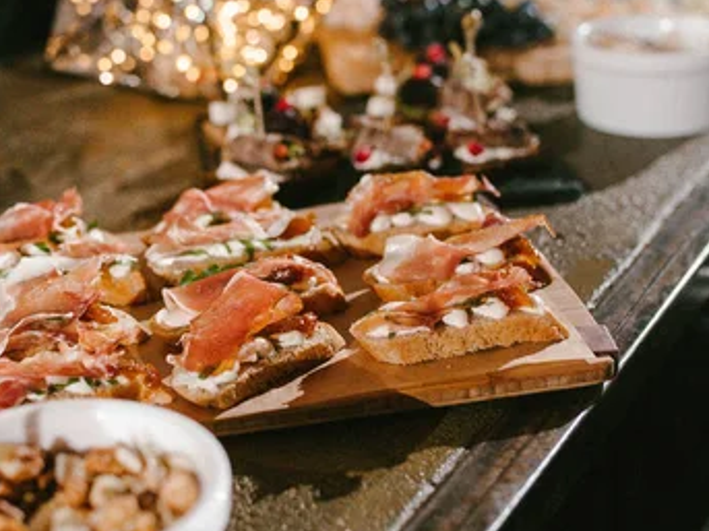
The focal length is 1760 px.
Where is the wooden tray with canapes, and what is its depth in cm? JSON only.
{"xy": [309, 391], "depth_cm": 73.5}
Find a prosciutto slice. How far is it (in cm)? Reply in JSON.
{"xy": [50, 375], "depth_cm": 72.8}
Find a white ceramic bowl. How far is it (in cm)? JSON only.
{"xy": [656, 75], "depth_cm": 101.2}
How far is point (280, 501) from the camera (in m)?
0.692
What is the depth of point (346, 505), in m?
0.686
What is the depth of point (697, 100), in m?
1.015
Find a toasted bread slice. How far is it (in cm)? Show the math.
Position in the image: (455, 337)
Edge pixels: (360, 344), (563, 327)
Apparent size = sqrt((563 - 360)**2 + (344 - 327)**2) = 204 px
Physical size ~ 8.6 cm
Depth = focal length * physical size / apparent size = 1760 * 8.6 / 204 = 74.2 cm
